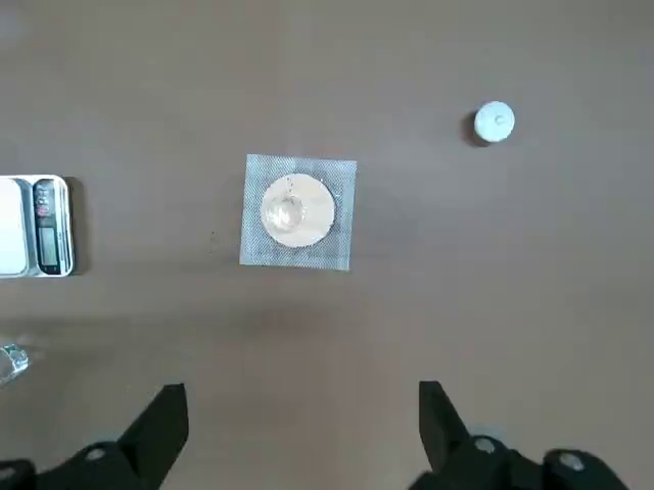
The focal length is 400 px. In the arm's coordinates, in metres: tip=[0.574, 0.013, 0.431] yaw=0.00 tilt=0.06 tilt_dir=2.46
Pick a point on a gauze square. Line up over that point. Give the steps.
Gauze square: pixel (260, 250)
Where the gripper would land: (336, 260)
Error right in the image ≈ -0.085 m
Error up in the image ≈ 0.027 m
Image right, in the arm's axes = (cos(yaw), sin(yaw)) = (cos(0.00), sin(0.00)) = (1.000, 0.000)
Image up, in the arm's axes = (-sin(yaw), cos(yaw)) = (0.000, 1.000)
Move = error right · image right + error up · image up = -0.085 · (1.000, 0.000) + 0.027 · (0.000, 1.000) = (-0.085, 0.027) m
Goal = tip + move = (0.574, 0.013) + (-0.085, 0.027) = (0.489, 0.040) m
Distance to move = √((-0.085)² + 0.027²) = 0.089 m
Lined up to begin with (within 0.02 m)? 0.089 ≥ 0.02, so no
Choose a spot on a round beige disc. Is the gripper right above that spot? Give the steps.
Round beige disc: pixel (298, 203)
Where the gripper would land: (336, 260)
Error right in the image ≈ -0.038 m
Error up in the image ≈ 0.080 m
Image right, in the arm's axes = (cos(yaw), sin(yaw)) = (cos(0.00), sin(0.00)) = (1.000, 0.000)
Image up, in the arm's axes = (-sin(yaw), cos(yaw)) = (0.000, 1.000)
Move = error right · image right + error up · image up = -0.038 · (1.000, 0.000) + 0.080 · (0.000, 1.000) = (-0.038, 0.080) m
Goal = tip + move = (0.574, 0.013) + (-0.038, 0.080) = (0.536, 0.093) m
Distance to move = √((-0.038)² + 0.080²) = 0.089 m
Lined up (within 0.02 m)? 0.089 ≥ 0.02, so no
